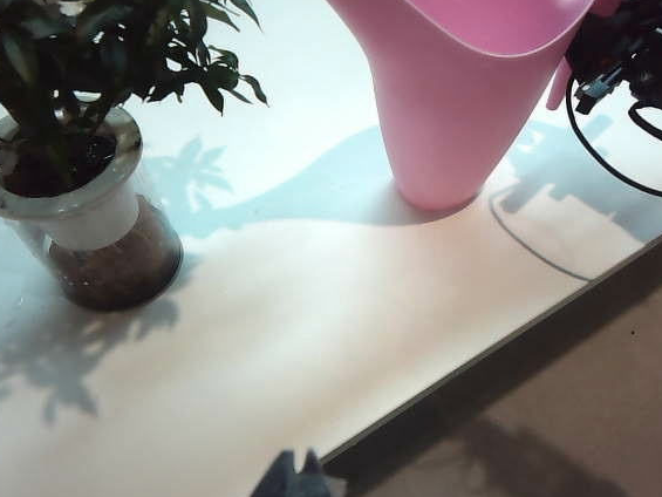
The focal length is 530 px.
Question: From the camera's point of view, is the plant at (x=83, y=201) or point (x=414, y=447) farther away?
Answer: That would be point (x=414, y=447).

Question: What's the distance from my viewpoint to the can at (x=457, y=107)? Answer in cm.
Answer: The depth is 38 centimeters.

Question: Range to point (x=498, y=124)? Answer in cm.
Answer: Around 40 centimeters.

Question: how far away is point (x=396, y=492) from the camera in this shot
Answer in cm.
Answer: Roughly 97 centimeters.

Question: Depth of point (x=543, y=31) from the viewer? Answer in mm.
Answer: 410 millimeters.

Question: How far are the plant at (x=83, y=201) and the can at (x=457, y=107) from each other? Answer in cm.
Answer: Close to 26 centimeters.

